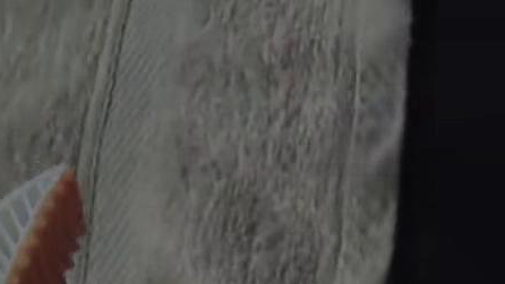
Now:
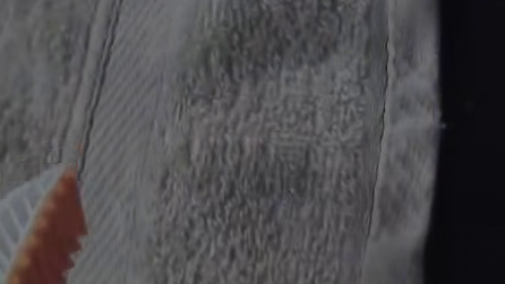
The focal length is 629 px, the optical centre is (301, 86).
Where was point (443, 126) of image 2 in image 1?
out of view
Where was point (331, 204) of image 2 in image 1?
out of view
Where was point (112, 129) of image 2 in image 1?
out of view
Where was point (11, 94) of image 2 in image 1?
out of view
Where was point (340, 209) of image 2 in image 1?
out of view
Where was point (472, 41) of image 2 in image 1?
out of view
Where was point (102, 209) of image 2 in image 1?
out of view
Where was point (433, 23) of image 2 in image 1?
out of view
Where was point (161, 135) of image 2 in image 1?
out of view
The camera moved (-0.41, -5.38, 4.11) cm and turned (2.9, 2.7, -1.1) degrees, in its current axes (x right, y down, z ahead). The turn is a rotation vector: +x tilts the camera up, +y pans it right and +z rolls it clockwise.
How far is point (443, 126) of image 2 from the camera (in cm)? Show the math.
Match in image 1: out of view, so can't triangulate
Estimated depth ~ 14.5 cm
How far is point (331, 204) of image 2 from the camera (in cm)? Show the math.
Match in image 1: out of view, so can't triangulate
Estimated depth ~ 14.0 cm
